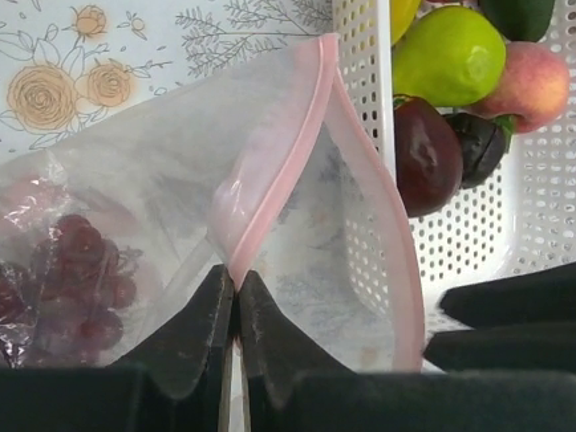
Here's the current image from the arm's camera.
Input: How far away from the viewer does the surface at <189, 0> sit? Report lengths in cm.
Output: around 33.8 cm
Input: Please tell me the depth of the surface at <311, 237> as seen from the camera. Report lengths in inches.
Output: around 15.9 in
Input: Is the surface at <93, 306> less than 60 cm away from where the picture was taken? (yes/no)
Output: yes
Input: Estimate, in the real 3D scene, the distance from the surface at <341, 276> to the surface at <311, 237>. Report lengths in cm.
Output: around 4.4 cm
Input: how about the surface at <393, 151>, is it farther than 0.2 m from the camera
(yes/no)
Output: yes
